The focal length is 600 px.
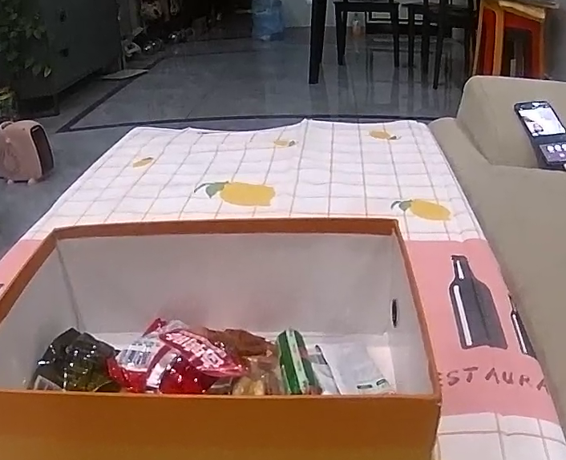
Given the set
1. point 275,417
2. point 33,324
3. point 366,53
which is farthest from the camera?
point 366,53

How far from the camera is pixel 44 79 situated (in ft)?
9.757

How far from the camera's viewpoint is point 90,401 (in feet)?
0.980

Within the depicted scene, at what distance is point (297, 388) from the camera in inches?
16.06

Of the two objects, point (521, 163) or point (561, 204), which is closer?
point (561, 204)

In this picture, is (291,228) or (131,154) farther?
(131,154)

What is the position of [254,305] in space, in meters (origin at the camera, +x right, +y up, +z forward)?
(-0.025, -0.065, 0.517)

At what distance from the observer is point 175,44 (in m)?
4.900

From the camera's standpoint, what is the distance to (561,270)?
24.84 inches

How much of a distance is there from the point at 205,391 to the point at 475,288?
0.311 meters

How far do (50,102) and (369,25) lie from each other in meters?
2.584

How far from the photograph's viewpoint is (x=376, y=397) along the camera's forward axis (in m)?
0.290

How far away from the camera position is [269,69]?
3.750 metres

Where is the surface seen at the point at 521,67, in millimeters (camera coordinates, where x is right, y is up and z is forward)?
(1137, 814, 2669)

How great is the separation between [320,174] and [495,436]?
21.21 inches

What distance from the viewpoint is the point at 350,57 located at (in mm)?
4041

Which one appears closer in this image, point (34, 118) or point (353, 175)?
point (353, 175)

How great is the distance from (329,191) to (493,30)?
7.119ft

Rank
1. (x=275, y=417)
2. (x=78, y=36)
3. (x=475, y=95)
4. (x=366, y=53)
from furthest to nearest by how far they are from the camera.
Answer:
(x=366, y=53) → (x=78, y=36) → (x=475, y=95) → (x=275, y=417)

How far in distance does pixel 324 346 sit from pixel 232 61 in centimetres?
380.9

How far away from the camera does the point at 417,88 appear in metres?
3.234

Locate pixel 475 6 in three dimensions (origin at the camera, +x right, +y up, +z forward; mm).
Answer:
(1035, 1244, 2997)

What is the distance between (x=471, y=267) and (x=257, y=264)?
26.1 centimetres
